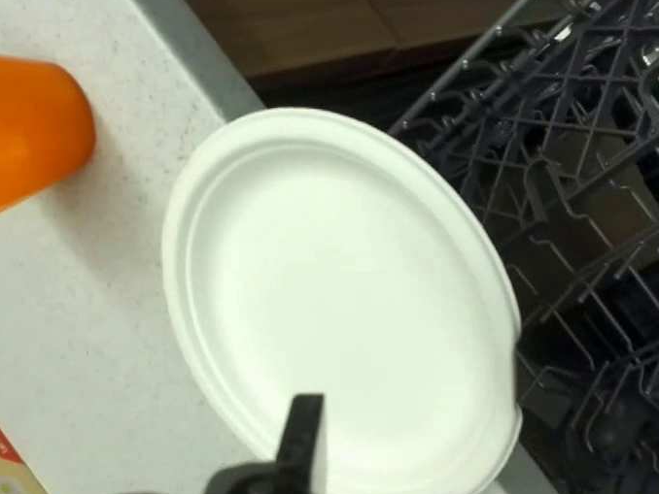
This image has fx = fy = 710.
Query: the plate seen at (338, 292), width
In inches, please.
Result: 6.8
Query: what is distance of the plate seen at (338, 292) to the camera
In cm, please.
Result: 29.4
